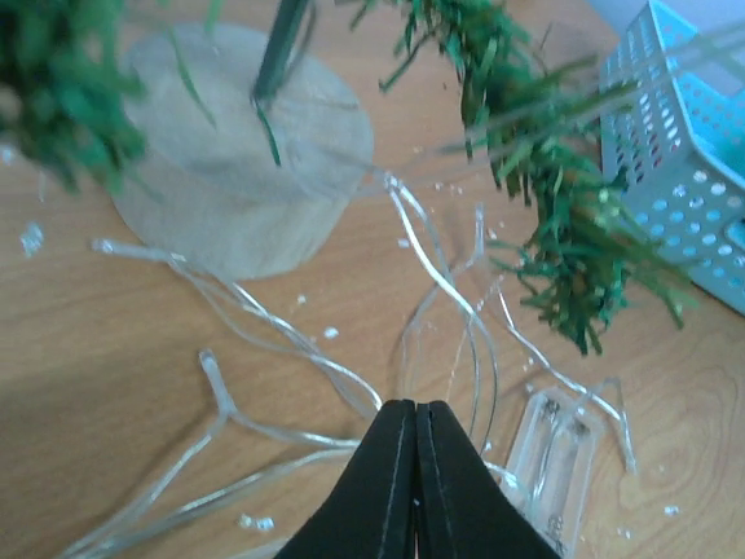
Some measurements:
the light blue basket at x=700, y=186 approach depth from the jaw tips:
23cm.
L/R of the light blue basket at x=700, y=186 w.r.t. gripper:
Right.
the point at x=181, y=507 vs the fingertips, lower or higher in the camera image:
Lower.
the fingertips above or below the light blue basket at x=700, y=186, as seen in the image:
Below.
